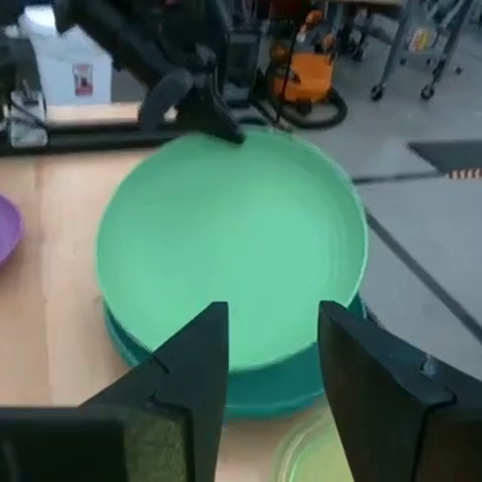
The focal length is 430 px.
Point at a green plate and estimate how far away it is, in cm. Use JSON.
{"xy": [232, 226], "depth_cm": 43.3}
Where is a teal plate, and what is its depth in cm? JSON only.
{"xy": [273, 390], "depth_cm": 35.8}
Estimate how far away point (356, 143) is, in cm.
289.0
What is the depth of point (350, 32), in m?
4.138
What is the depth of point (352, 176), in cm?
253.9
